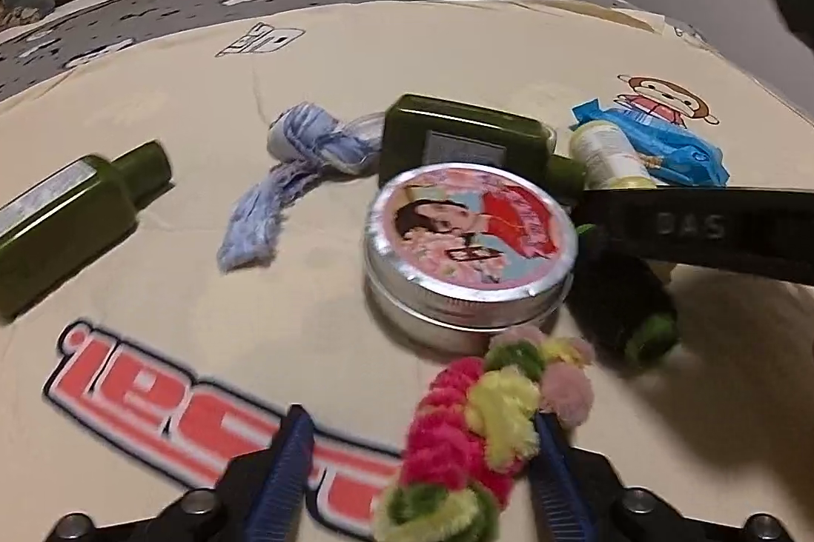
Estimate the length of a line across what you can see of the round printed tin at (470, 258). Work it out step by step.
Actual size ≈ 6.1 cm
Edges: (365, 245), (571, 271)
Size in the image = √((571 - 365)² + (271 - 245)²) = 208 px
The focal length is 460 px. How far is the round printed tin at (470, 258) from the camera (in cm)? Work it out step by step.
Distance from the camera = focal length × actual size / size in the image = 460 × 6.1 / 208 = 13.5 cm
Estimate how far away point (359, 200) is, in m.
0.186
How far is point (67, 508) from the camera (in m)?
0.089
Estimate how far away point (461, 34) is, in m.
0.367
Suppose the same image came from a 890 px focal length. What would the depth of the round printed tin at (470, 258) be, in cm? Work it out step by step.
Distance from the camera = focal length × actual size / size in the image = 890 × 6.1 / 208 = 26.1 cm
